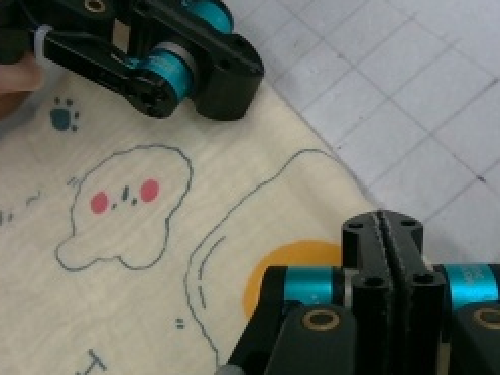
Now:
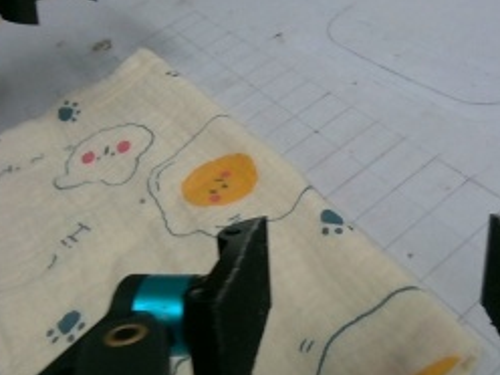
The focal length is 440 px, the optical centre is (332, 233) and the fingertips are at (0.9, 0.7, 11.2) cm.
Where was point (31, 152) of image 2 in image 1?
[25, 186]
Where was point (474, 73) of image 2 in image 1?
out of view
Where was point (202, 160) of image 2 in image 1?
[272, 240]
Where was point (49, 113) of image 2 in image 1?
[39, 117]
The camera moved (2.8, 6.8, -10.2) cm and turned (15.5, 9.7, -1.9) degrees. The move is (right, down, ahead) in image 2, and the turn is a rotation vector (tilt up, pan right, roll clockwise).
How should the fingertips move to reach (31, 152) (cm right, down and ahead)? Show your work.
Same point in image 1: (25, 186)
Lens distortion: small
Corrected for the turn = (25, 186) rotated by (-15.5, -9.7, 1.9) degrees = (-104, 295)
Disparity in y = 295 - 152 = 143 px
Pixels from centre = 295 - 233 = 62 px
Depth = (focal length * move down - pixels from centre * move ahead) / disparity = (440 * 6.8 - 62 * (-10.2)) / 143 = (2992 - (-632.4)) / 143 = 3624.4 / 143 = 25.3 cm
Right of the camera ≈ -17.5 cm
Down from the camera ≈ -4.7 cm
Offset = (right, down, depth) - fingertips = (-17.5, -4.7, 25.3) - (0.9, 0.7, 11.2) = (-18.4, -5.4, 14.1) cm
Between the fingers? no
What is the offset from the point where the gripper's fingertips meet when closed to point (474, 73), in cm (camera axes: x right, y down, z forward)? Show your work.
Same point in image 1: out of view, so can't triangulate
Estimated depth ≈ 21.7 cm
Right of the camera = (x - centre x) * depth / focal length = (474 - 332) * 21.7 / 440 = 7.0 cm
Down from the camera = (y - centre y) * depth / focal length = (73 - 233) * 21.7 / 440 = -7.9 cm
Offset = (right, down, depth) - fingertips = (7.0, -7.9, 21.7) - (0.9, 0.7, 11.2) = (6.1, -8.6, 10.5) cm
Between the fingers? no
